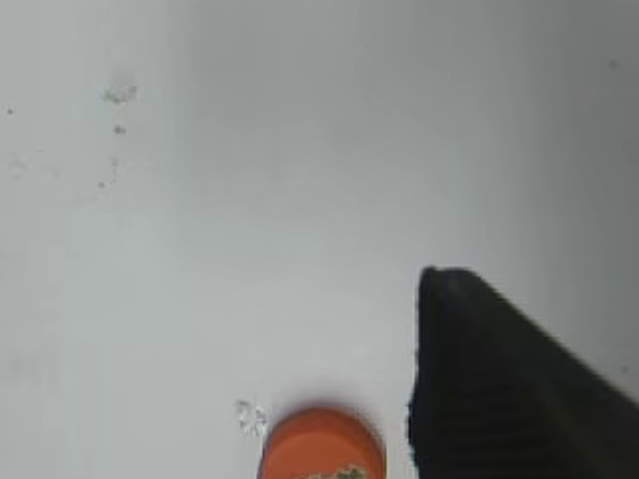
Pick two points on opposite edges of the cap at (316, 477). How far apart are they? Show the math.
Physical span: about 2.8 cm
Endpoints: (259, 477), (383, 477)
Span in pixels = 383 - 259 = 124 px
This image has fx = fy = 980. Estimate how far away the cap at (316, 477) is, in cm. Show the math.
Distance from the camera = focal length * physical span / span in pixels = 980 * 2.8 / 124 = 22.1 cm
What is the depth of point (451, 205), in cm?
22.4
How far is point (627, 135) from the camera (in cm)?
21.5
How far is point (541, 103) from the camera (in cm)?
21.8
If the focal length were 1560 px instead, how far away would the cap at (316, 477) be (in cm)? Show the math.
Distance from the camera = focal length * physical span / span in pixels = 1560 * 2.8 / 124 = 35.2 cm
